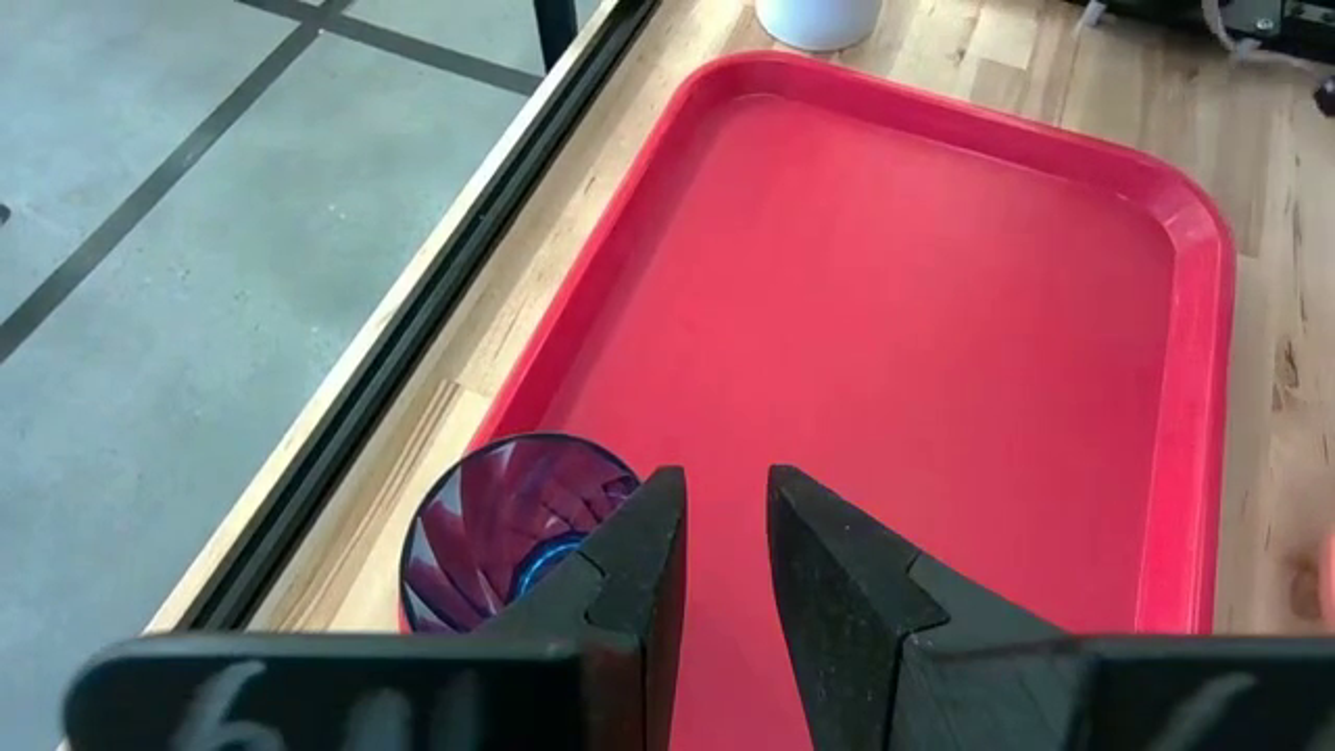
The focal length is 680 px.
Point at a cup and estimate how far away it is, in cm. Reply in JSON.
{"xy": [512, 530], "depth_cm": 25.8}
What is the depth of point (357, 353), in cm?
38.3
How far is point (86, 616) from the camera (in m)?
1.142
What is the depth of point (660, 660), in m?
0.067
